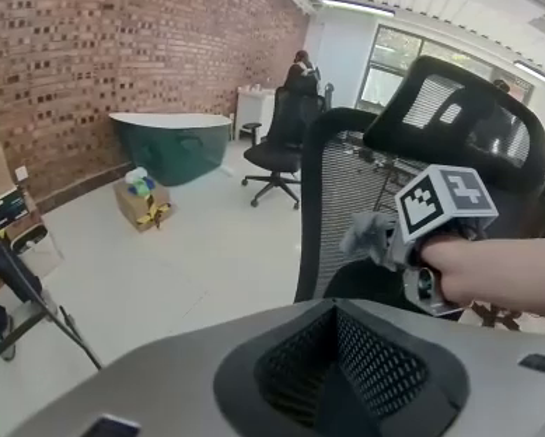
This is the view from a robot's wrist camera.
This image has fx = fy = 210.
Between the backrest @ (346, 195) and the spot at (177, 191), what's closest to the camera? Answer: The backrest @ (346, 195).
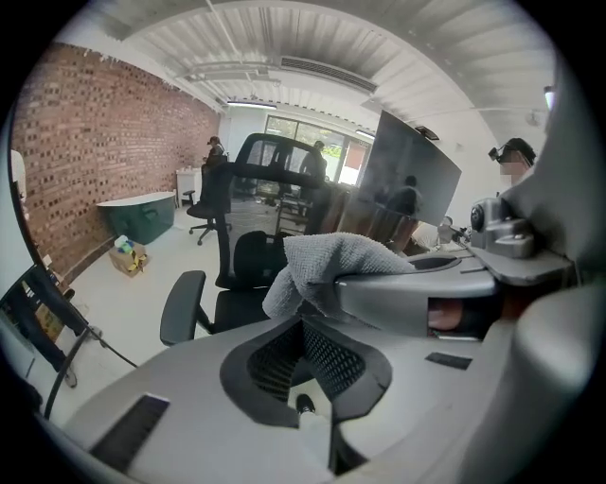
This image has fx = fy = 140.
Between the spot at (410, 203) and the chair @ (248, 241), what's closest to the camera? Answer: The chair @ (248, 241).
